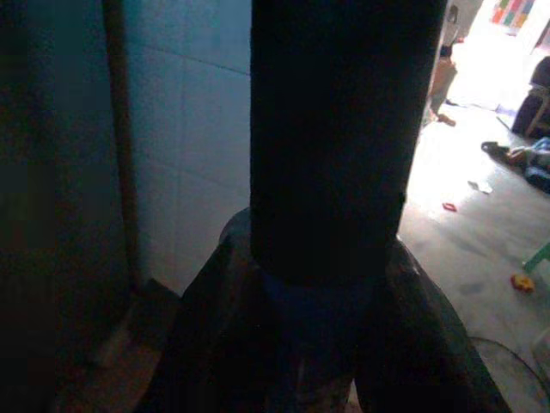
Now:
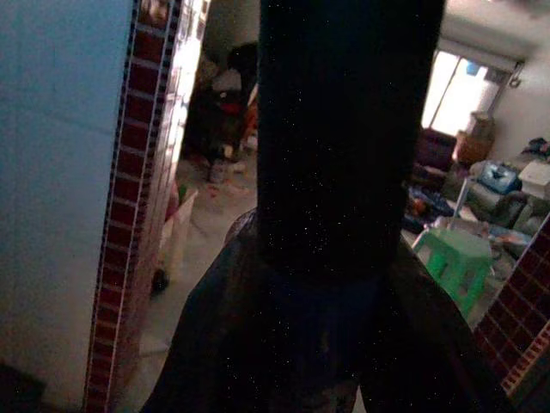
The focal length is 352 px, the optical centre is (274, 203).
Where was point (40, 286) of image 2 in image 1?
[200, 228]
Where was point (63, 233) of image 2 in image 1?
[220, 179]
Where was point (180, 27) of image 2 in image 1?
out of view
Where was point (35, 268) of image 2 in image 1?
[196, 212]
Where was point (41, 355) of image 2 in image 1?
hidden
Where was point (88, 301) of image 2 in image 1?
hidden
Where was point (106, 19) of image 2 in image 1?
out of view
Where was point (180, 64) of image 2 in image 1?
out of view
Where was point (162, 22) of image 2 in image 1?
out of view
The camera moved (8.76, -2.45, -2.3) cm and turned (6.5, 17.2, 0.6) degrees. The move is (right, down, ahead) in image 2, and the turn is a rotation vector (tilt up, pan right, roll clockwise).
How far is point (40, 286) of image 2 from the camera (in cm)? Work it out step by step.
In image 1: (200, 228)
Lens distortion: small
With the camera's turn undone = (200, 228) rotated by (-6.5, -17.2, -0.6) degrees = (76, 276)
Shift in x = 76 - 40 = 36 px
Pixels from centre = 76 - 274 = -198 px
Depth = (focal length * move right - pixels from centre * move ahead) / shift = (352 * 8.76 - (-198) * (-2.3)) / 36 = (3083.52 - 455.4) / 36 = 2628.12 / 36 = 73.0 cm
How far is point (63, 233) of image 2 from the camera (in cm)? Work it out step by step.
In image 1: (220, 179)
Lens distortion: small
With the camera's turn undone = (220, 179) rotated by (-6.5, -17.2, -0.6) degrees = (103, 220)
Shift in x = 103 - 63 = 40 px
Pixels from centre = 103 - 274 = -171 px
Depth = (focal length * move right - pixels from centre * move ahead) / shift = (352 * 8.76 - (-171) * (-2.3)) / 40 = (3083.52 - 393.3) / 40 = 2690.22 / 40 = 67.3 cm
